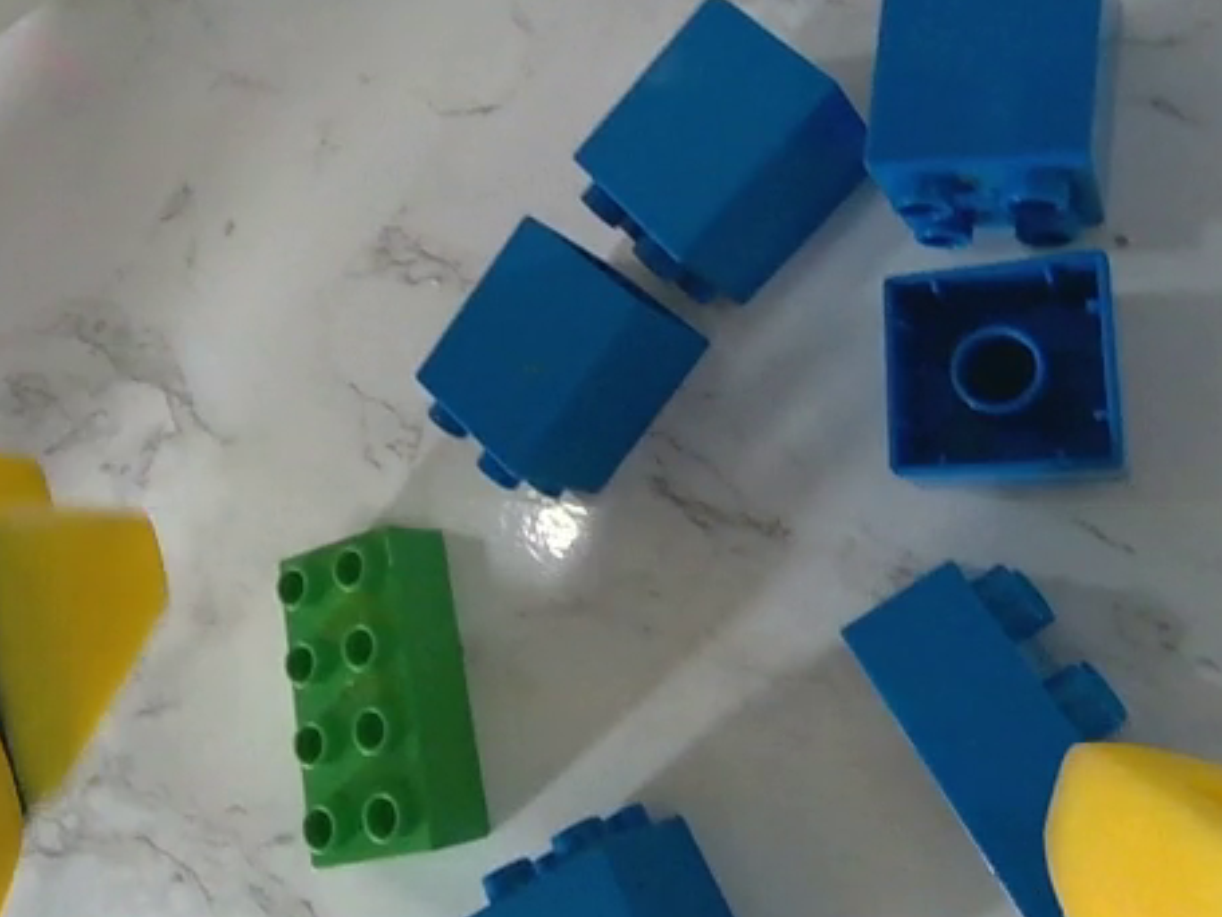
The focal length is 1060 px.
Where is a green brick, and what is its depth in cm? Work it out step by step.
Location: (387, 754)
Edges: (350, 539), (400, 854)
Apparent size = √((400 - 350)² + (854 - 539)²) = 319 px
True size ≈ 6.1 cm
Depth = focal length × true size / apparent size = 1060 × 6.1 / 319 = 20.3 cm
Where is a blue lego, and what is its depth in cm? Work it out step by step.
Location: (722, 162)
Edges: (640, 258), (807, 62)
Apparent size = √((807 - 640)² + (258 - 62)²) = 257 px
True size ≈ 4.4 cm
Depth = focal length × true size / apparent size = 1060 × 4.4 / 257 = 18.1 cm
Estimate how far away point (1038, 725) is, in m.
0.14
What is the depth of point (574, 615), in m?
0.21
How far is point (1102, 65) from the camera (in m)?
0.15
